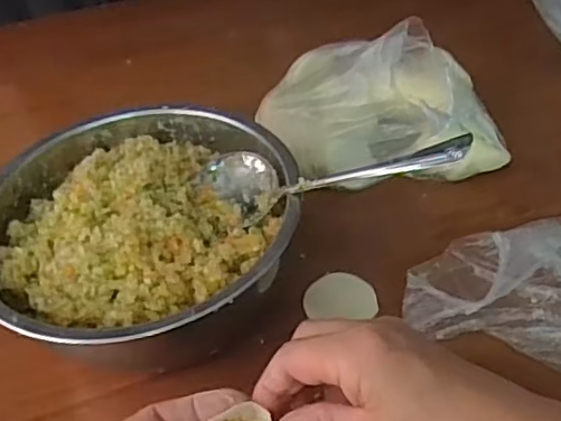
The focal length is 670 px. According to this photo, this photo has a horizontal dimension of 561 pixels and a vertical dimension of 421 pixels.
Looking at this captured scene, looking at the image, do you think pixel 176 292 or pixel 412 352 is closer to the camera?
pixel 412 352

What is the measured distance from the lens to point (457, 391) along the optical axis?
27.2 cm

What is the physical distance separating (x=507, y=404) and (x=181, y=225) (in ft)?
0.648

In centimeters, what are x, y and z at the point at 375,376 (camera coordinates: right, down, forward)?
(4.0, 7.0, 27.9)

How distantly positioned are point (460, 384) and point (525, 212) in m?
0.237

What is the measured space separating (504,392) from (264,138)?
0.718 ft

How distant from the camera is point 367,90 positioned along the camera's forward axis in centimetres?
47.6

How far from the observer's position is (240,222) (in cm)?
39.9

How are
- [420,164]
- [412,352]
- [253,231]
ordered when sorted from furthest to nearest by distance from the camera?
[253,231], [420,164], [412,352]

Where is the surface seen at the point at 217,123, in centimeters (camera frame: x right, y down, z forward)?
(-4.1, -5.7, 45.2)

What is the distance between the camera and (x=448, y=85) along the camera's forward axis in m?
0.487

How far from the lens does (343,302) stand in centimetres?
42.4

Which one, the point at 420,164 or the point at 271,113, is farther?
the point at 271,113

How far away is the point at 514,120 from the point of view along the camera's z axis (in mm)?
536

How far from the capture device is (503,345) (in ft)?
1.269

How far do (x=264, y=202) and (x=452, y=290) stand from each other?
13.1 centimetres

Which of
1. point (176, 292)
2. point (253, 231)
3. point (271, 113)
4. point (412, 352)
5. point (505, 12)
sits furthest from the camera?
point (505, 12)

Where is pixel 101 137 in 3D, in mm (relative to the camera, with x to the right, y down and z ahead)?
(-121, -50, 466)

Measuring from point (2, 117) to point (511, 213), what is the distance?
696mm

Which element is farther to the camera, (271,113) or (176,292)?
(271,113)

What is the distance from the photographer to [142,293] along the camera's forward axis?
0.359m

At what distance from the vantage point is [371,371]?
28.0 cm

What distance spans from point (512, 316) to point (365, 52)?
0.212m
